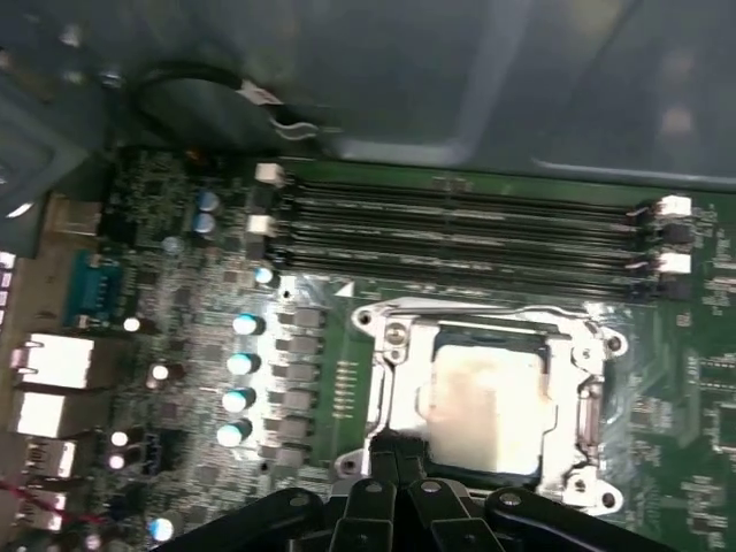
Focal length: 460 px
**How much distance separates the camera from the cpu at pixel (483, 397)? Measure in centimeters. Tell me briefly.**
From where the picture was taken, the cpu at pixel (483, 397) is about 16.5 cm away.

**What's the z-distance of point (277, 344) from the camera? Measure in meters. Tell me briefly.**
The distance from the camera to point (277, 344) is 0.180 m.

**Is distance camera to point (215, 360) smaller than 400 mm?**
yes

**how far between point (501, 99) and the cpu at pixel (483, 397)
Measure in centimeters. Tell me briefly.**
Taking depth into account, point (501, 99) and the cpu at pixel (483, 397) are 10.1 cm apart.

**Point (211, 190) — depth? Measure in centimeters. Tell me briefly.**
From where the picture was taken, point (211, 190) is about 19.3 cm away.

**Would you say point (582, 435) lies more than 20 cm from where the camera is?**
no

